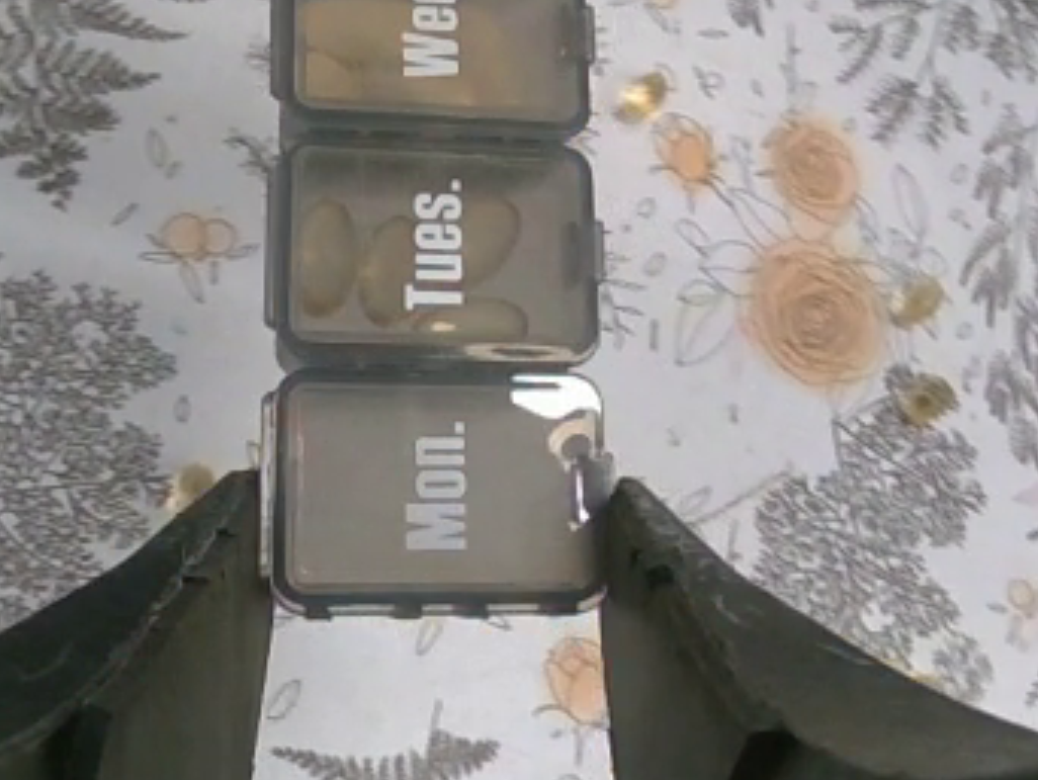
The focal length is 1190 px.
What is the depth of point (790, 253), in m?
0.317
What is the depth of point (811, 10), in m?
0.341
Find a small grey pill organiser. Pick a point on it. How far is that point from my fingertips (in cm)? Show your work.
Where the fingertips would meet: pixel (432, 507), depth ≈ 14.9 cm
Small grey pill organiser: pixel (432, 450), depth ≈ 13.5 cm
Forward = object depth − fingertip depth = 13.5 − 14.9 = -1.4 cm
Right of the fingertips ≈ 0.0 cm
Down from the fingertips ≈ -0.8 cm
Total distance = √(forward² + right² + down²) = √((-1.4)² + 0.0² + (-0.8)²) = 1.6 cm
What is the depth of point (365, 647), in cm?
26.0
